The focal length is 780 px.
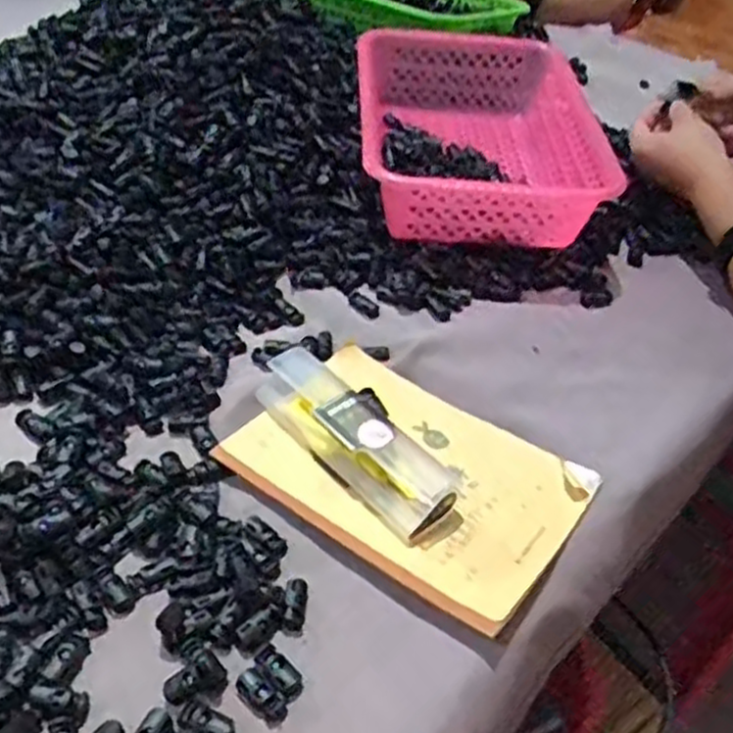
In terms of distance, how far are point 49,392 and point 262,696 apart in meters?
0.265

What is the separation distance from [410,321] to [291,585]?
248 millimetres

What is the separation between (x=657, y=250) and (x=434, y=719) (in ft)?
1.708

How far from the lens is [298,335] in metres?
0.621

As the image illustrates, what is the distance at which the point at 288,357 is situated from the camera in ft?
1.752

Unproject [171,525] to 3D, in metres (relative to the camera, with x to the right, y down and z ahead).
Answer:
(-0.114, 0.093, 0.455)

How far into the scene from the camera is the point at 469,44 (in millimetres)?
804

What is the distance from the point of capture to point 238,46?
2.443 ft

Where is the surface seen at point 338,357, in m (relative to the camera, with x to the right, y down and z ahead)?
(-0.021, -0.007, 0.587)

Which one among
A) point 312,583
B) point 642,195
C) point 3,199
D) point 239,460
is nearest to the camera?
point 312,583

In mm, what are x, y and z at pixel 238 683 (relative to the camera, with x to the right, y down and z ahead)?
(-64, 159, 393)

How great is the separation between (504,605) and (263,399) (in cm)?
21.0

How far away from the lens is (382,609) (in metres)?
0.437

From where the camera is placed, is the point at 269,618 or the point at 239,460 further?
the point at 239,460

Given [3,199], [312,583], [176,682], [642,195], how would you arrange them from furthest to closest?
[642,195] → [3,199] → [312,583] → [176,682]

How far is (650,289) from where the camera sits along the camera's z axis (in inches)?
27.39

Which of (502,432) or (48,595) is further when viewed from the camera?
(502,432)

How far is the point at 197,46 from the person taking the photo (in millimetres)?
738

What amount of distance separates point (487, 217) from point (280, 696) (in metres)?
0.410

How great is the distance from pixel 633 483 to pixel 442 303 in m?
0.212

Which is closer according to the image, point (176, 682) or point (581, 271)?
point (176, 682)

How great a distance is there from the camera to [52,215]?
64.3 cm

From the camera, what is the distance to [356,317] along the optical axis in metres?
0.619
